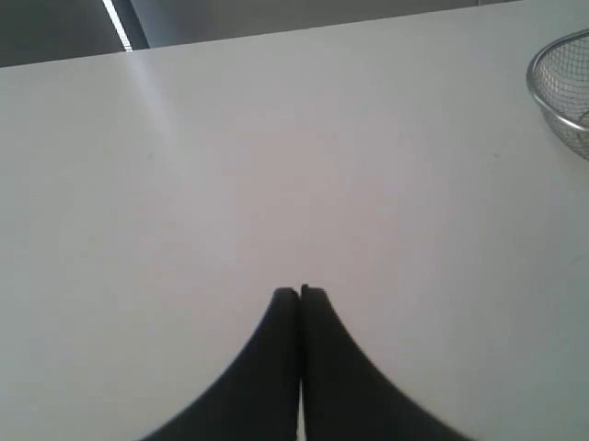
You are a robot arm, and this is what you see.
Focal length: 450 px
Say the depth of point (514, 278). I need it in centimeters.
~33.0 centimeters

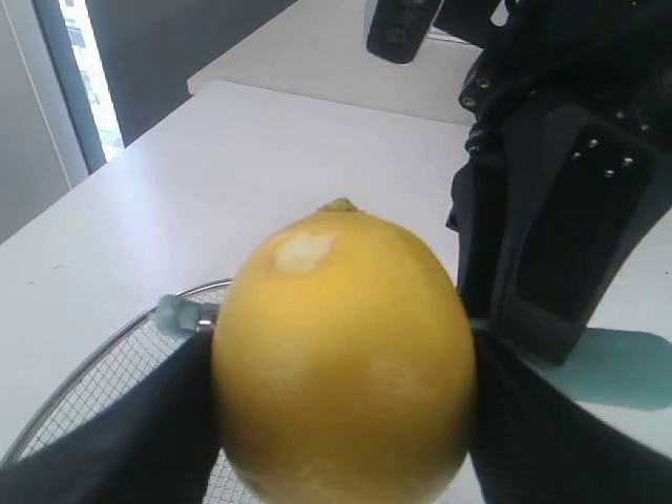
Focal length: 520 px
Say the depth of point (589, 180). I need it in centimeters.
~13.5 centimeters

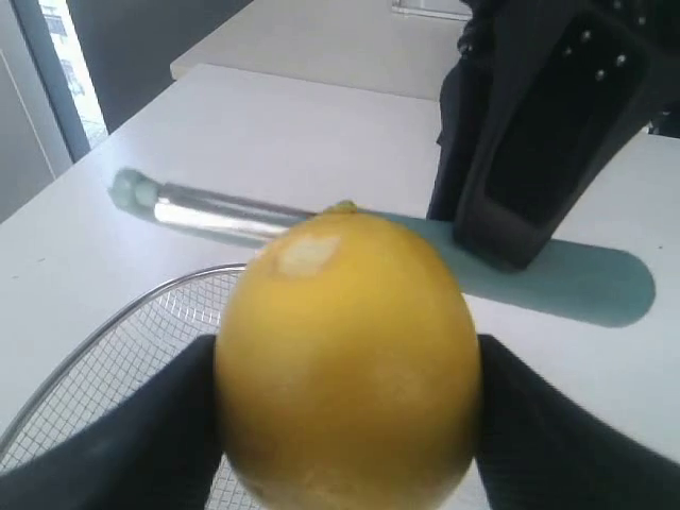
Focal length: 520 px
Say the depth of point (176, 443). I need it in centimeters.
~8.5 centimeters

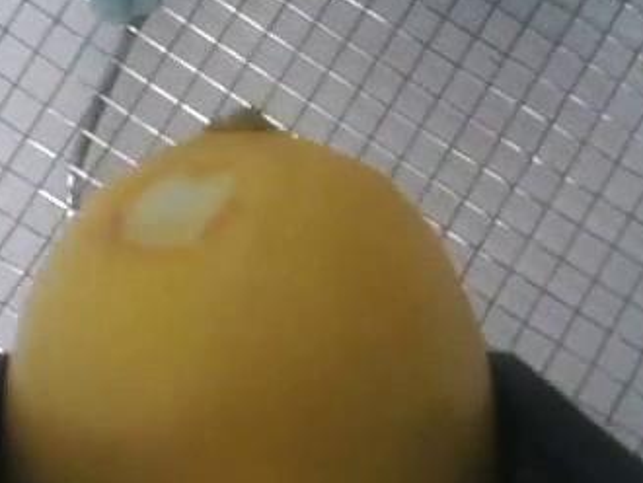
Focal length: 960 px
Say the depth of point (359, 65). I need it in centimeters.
~16.9 centimeters

